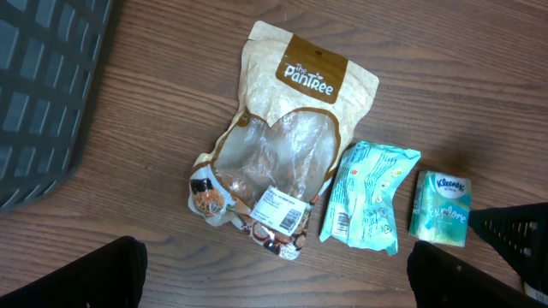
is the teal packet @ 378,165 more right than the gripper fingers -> Yes.
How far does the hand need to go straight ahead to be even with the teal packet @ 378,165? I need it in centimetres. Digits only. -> 18.2
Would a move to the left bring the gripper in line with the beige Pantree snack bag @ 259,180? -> Yes.
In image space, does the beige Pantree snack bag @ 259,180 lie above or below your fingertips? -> Above.
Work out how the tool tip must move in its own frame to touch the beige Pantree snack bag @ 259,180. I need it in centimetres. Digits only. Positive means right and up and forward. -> -1.4, -7.2, 16.6
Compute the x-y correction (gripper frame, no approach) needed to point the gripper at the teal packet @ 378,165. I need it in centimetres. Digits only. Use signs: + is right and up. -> 10.6, -6.4
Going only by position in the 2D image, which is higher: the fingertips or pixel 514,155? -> Pixel 514,155.
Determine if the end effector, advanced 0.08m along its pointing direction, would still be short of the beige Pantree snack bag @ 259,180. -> Yes.
